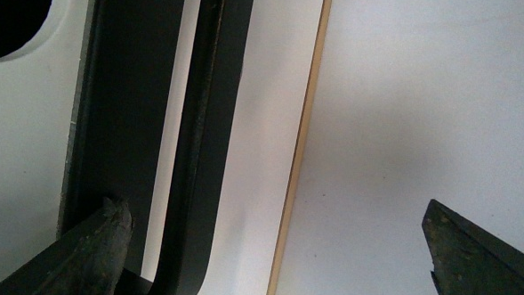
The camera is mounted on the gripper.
The drawer seen at [8, 150] is on the left or the right of the end effector?
a) right
b) left

b

How much up or down, in tool terms, separates the jaws' aim from the long black bar handle seen at [196, 131]?
a) 29 mm down
b) 29 mm up

b

How far left/right must the TCP travel to sit in line with the long black bar handle seen at [196, 131]?
a) 20 mm to the left
b) 20 mm to the right

a

